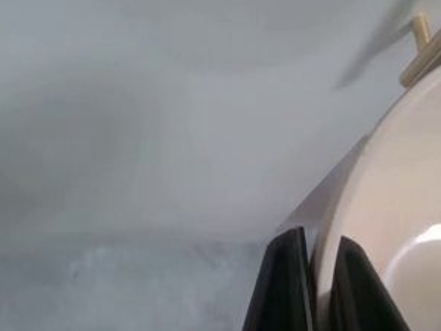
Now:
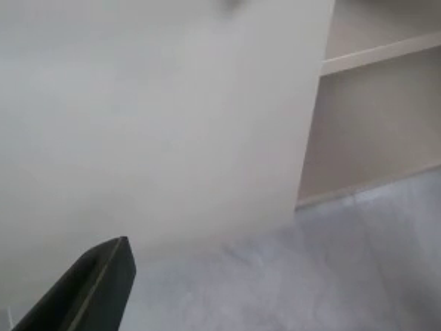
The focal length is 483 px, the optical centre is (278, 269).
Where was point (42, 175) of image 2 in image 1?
[150, 155]
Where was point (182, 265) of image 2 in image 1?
[156, 253]
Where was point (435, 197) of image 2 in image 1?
hidden
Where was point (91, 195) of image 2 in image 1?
[162, 179]
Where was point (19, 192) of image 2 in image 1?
[123, 163]
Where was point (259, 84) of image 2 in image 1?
[327, 135]
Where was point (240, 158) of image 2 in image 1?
[276, 180]
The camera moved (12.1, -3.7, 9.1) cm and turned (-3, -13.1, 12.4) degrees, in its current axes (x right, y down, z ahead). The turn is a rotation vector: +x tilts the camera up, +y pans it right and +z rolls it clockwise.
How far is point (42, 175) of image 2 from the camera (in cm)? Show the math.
Same point in image 1: (150, 155)
Lens distortion: small
Without the rotation = (150, 155) rotated by (3, 13.1, -12.4) degrees = (238, 151)
Shift in x = 238 - 42 = 196 px
Pixels from centre = 238 - 278 = -40 px
Depth = (focal length × move right - pixels from centre × move ahead) / shift = (483 × 12.1 - (-40) × 9.1) / 196 = (5844.3 - (-364)) / 196 = 6208.3 / 196 = 31.7 cm
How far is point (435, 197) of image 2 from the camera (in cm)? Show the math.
Same point in image 1: hidden, so can't triangulate
Estimated depth ≈ 77.6 cm
